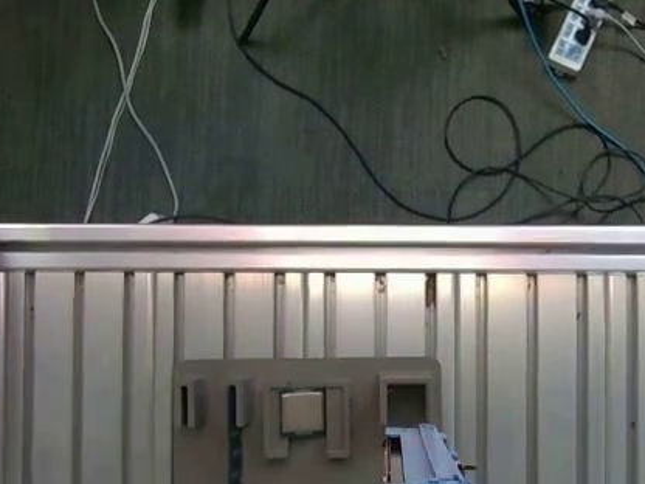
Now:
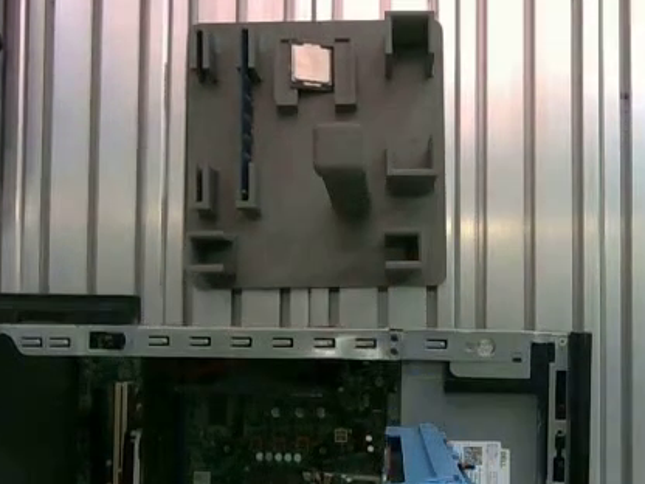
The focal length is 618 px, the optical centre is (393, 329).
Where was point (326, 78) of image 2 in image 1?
[318, 425]
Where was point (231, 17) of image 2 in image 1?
[219, 353]
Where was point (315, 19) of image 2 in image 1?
[307, 353]
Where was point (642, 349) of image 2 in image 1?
out of view
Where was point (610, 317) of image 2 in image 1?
out of view
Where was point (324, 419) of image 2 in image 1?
out of view
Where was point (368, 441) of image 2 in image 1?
out of view
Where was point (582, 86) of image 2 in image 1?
[587, 419]
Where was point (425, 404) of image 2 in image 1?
out of view
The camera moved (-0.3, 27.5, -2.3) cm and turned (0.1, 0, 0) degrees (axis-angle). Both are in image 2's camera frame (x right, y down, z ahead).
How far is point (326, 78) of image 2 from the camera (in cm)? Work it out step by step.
Match in image 1: (318, 425)
Lens distortion: small
Corrected for the turn = (318, 425) rotated by (-0.1, 0, 0) degrees = (318, 426)
Parallax in y = 426 − 78 = 348 px
Pixels from centre = 426 − 329 = 97 px
Depth = (focal length × move down − pixels from centre × move ahead) / parallax = (618 × 27.5 − 97 × (-2.3)) / 348 = (16995 − (-223.1)) / 348 = 17218.1 / 348 = 49.5 cm
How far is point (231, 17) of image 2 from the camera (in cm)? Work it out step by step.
Match in image 1: (219, 353)
Lens distortion: small
Corrected for the turn = (219, 353) rotated by (-0.1, 0, 0) degrees = (219, 354)
Parallax in y = 354 − 17 = 337 px
Pixels from centre = 354 − 329 = 25 px
Depth = (focal length × move down − pixels from centre × move ahead) / parallax = (618 × 27.5 − 25 × (-2.3)) / 337 = (16995 − (-57.5)) / 337 = 17052.5 / 337 = 50.6 cm
